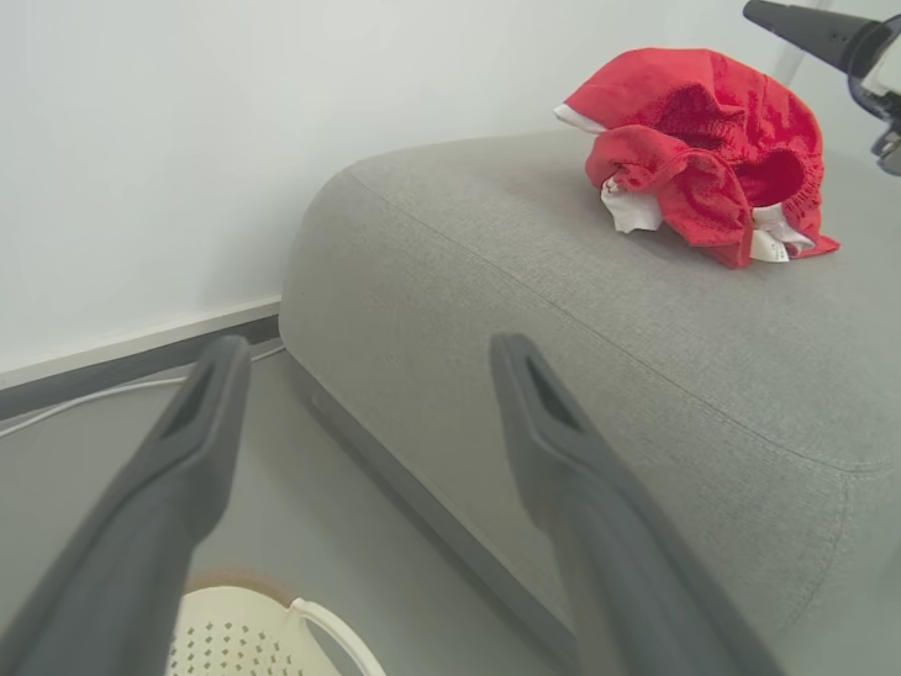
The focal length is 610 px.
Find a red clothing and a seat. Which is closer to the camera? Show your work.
Red clothing: at (701, 144), depth ≈ 48.1 cm
Seat: at (639, 331), depth ≈ 43.6 cm
Comparison: 43.6 < 48.1
Closer to the camera: seat
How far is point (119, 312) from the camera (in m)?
0.757
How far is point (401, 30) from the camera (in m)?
0.781
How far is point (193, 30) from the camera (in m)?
0.610
